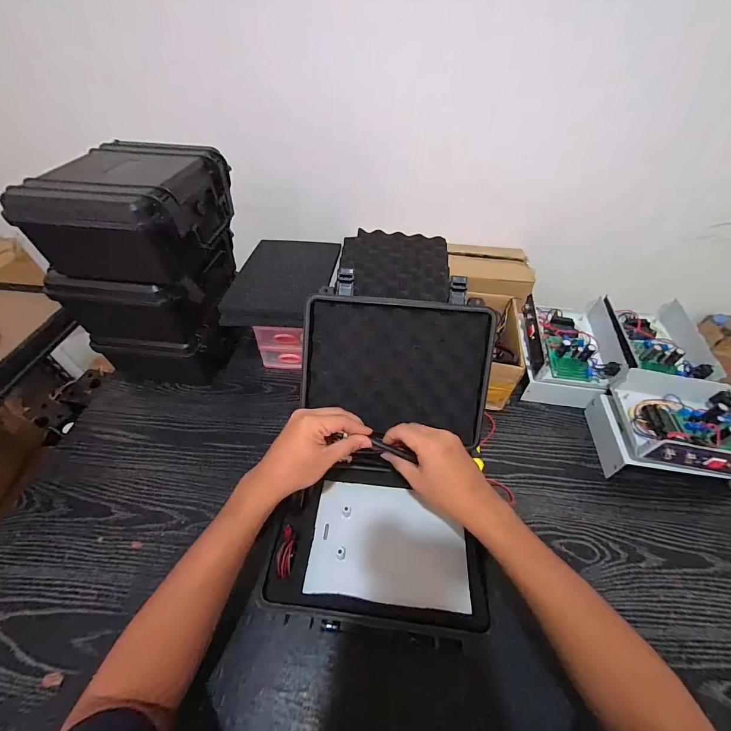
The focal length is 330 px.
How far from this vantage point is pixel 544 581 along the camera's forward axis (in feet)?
1.085

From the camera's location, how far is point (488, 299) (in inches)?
28.32

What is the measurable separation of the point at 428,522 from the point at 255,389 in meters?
0.446

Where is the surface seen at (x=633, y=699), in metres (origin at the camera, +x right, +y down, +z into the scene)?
(0.225, 0.280, 0.281)

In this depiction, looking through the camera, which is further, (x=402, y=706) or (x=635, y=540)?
(x=635, y=540)

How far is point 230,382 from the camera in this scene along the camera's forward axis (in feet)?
2.365

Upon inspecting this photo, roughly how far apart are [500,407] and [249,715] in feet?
1.911

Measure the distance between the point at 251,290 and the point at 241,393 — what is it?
0.220m

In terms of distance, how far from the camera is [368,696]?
0.400 meters

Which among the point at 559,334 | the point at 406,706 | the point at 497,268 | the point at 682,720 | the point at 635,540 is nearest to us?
the point at 682,720

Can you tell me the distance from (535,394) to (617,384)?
0.447 feet

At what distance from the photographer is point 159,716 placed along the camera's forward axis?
0.306 metres

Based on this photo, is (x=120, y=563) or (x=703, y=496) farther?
(x=703, y=496)

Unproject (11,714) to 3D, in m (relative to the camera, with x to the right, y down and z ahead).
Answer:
(-0.419, 0.413, 0.396)

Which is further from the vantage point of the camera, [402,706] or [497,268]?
[497,268]

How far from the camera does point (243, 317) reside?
0.661 metres

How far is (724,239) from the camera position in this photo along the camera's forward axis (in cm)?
109.5

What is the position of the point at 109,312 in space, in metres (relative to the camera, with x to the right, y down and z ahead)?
(-0.454, -0.094, 0.593)

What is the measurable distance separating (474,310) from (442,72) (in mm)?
1003

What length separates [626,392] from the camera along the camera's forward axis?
1.977 feet

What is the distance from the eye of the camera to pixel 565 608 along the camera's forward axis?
31.9cm

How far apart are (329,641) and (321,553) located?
0.369ft

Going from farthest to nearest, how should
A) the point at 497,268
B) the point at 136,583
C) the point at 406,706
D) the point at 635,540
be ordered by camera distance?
the point at 497,268
the point at 635,540
the point at 136,583
the point at 406,706
